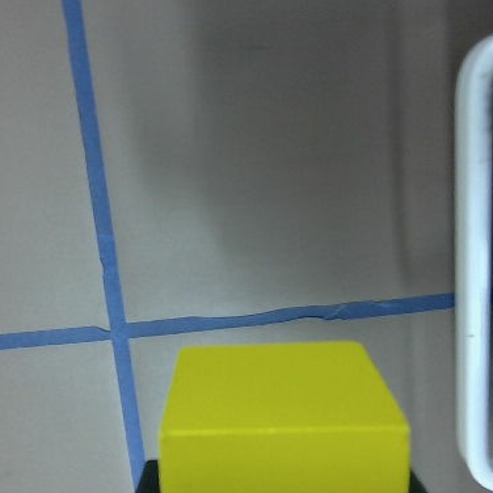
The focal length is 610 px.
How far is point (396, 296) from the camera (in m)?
0.370
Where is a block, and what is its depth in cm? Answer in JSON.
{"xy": [286, 451], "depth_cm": 12.5}
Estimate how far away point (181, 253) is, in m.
0.359
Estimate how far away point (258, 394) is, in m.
0.138
